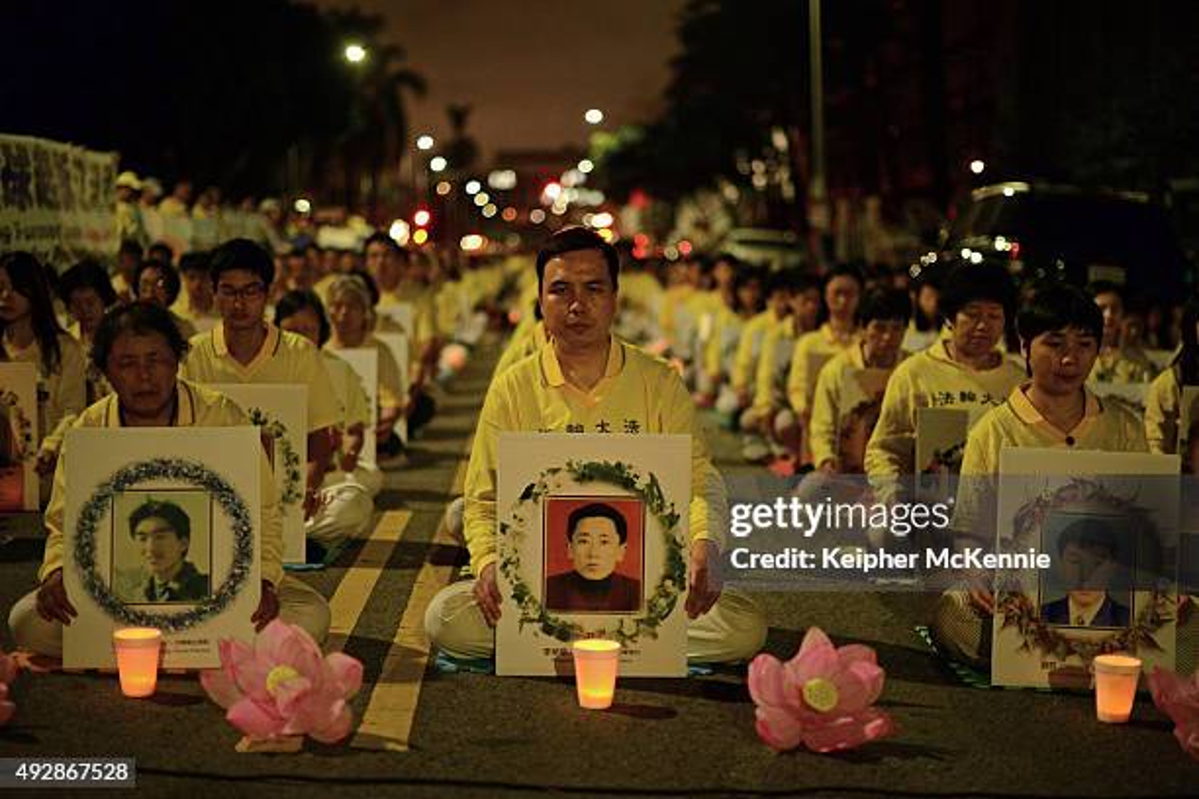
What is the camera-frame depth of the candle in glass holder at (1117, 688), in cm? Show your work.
Opposite edges: (1117, 654), (1117, 723)
True size across the view: about 24.5 cm
Size in pixels = 723 - 654 = 69 px
Focal length: about 1970 px
Distance from the camera = focal length * true size / size in pixels = 1970 * 24.5 / 69 = 699.5 cm
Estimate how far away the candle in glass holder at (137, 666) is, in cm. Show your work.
Opposite edges: (137, 627), (137, 698)
True size across the view: about 25.6 cm
Size in pixels = 698 - 627 = 71 px
Distance from the camera = focal length * true size / size in pixels = 1970 * 25.6 / 71 = 710.3 cm
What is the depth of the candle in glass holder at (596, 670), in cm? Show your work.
Opposite edges: (596, 638), (596, 709)
True size across the view: about 25.5 cm
Size in pixels = 709 - 638 = 71 px
Distance from the camera = focal length * true size / size in pixels = 1970 * 25.5 / 71 = 707.5 cm
